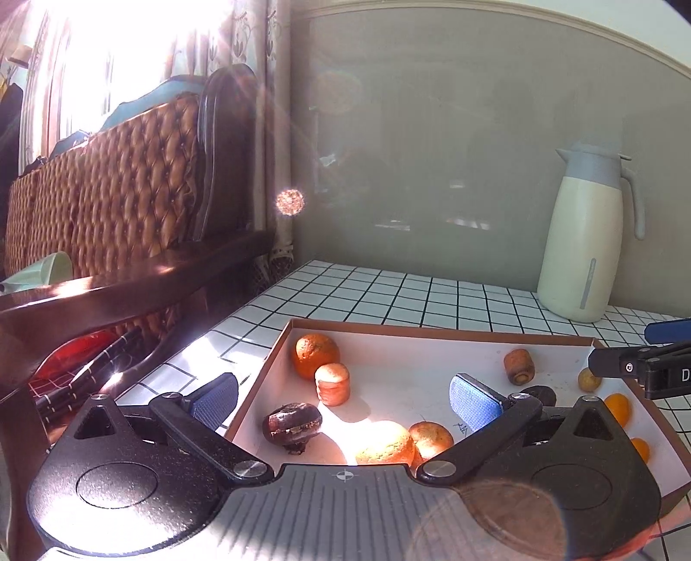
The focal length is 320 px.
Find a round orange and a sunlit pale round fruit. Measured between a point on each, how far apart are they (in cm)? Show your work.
Round orange: pixel (313, 351), depth ≈ 27.6 cm
Sunlit pale round fruit: pixel (588, 382), depth ≈ 25.2 cm
Gap across the image ≈ 27.8 cm
Depth gap = 27.6 - 25.2 = 2.4 cm
Distance = sqrt(gap across the image^2 + depth gap^2) = sqrt(27.8^2 + 2.4^2) = 27.9 cm
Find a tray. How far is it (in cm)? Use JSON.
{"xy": [401, 369], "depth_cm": 30.6}
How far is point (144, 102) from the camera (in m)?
0.544
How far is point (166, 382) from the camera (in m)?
0.271
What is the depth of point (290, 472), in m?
0.060
